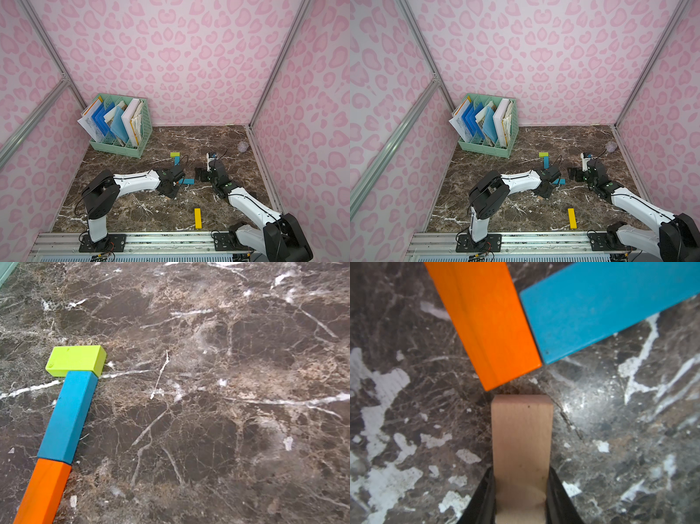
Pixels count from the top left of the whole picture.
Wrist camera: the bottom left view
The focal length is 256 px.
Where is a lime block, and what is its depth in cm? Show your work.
Pixel: (76, 360)
Endpoints: (48, 361), (105, 361)
Apparent span = 105 - 48 = 57 px
Real span ≈ 6.6 cm
Distance = focal length · real span / apparent span = 256 · 6.6 / 57 = 29.6 cm
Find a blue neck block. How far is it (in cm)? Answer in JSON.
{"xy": [69, 418], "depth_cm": 24.6}
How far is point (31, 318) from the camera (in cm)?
34.7
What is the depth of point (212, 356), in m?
0.253
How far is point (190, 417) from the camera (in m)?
0.233
